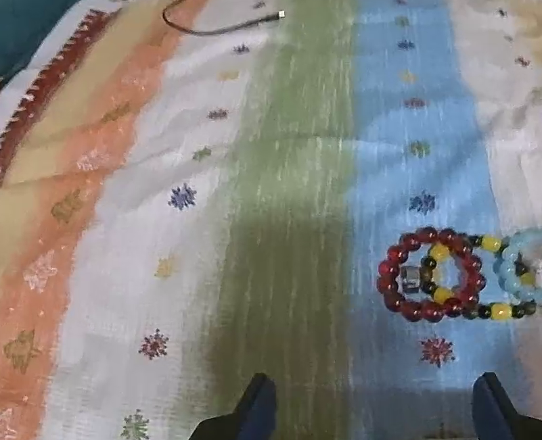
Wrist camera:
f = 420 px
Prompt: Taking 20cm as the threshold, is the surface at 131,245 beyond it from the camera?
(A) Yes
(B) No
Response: (A)

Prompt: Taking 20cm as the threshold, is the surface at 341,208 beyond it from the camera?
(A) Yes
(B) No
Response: (A)

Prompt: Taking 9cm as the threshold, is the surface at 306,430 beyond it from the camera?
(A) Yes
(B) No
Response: (A)

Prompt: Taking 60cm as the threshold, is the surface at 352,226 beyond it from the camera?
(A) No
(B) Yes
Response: (A)

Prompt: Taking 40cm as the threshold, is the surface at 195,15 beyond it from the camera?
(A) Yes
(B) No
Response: (A)

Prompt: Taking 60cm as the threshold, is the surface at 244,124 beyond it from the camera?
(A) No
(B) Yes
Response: (A)

